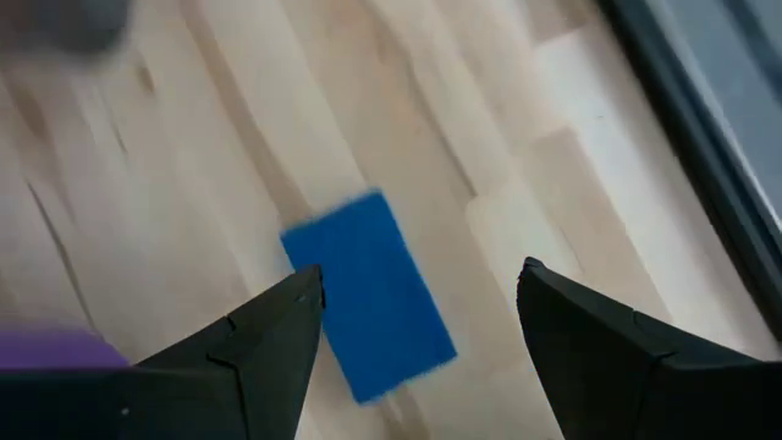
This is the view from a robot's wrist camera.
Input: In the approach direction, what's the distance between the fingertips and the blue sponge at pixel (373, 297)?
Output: About 9.6 centimeters.
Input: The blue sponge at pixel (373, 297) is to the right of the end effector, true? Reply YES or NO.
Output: NO.
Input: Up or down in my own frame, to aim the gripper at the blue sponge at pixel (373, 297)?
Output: Down.
